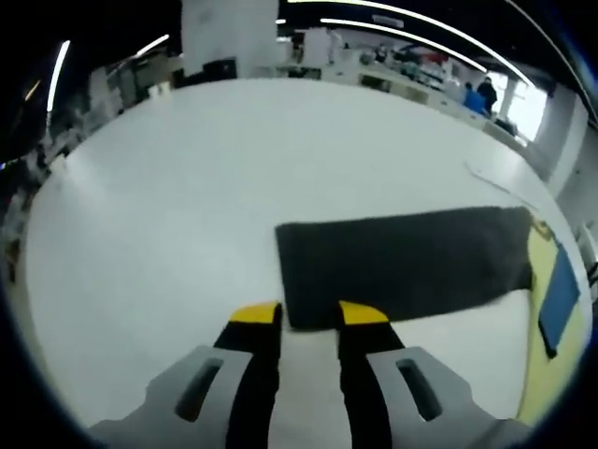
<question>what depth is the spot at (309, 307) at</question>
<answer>12.4 cm</answer>
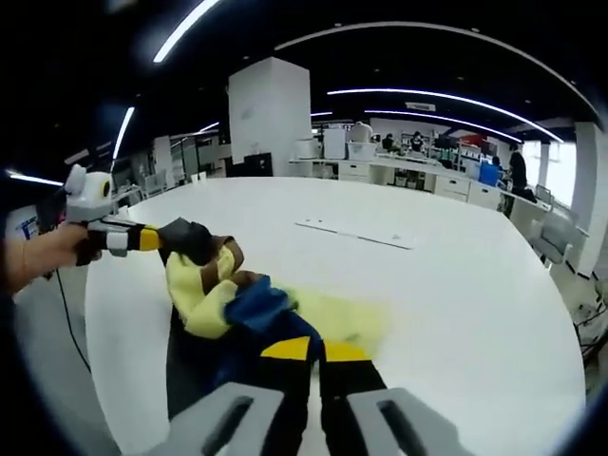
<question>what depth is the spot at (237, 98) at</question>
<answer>242.6 cm</answer>
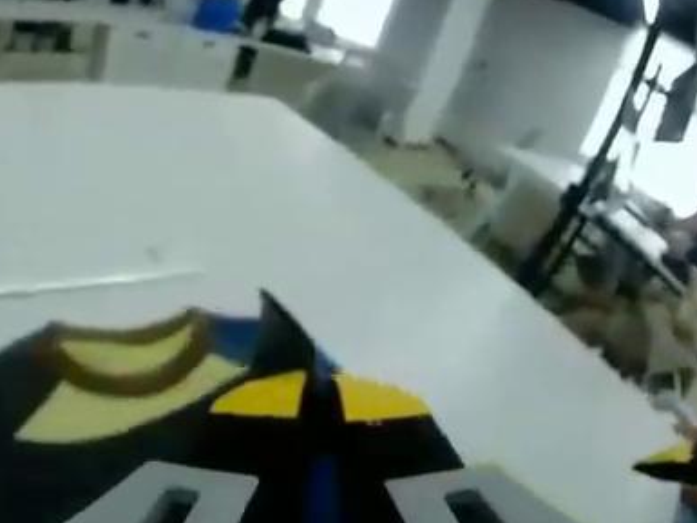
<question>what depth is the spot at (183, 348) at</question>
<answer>26.6 cm</answer>
